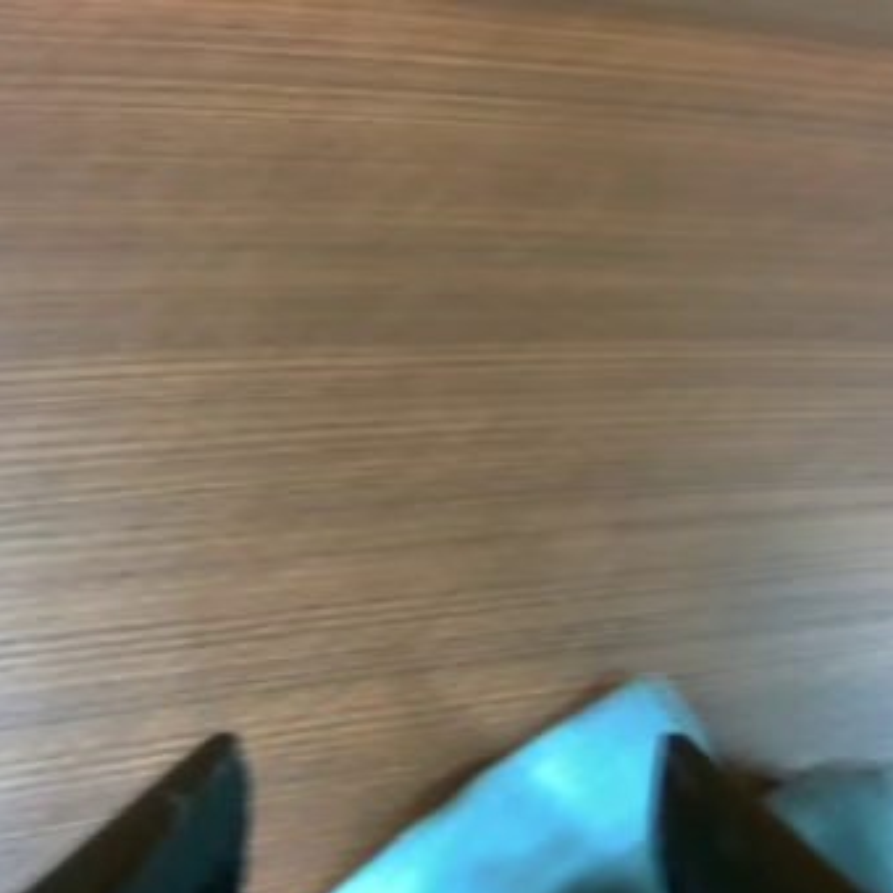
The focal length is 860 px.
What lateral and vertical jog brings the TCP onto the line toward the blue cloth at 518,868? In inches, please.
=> 0.5 inches right and 2.7 inches down
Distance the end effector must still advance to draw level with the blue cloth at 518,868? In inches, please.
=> 1.7 inches
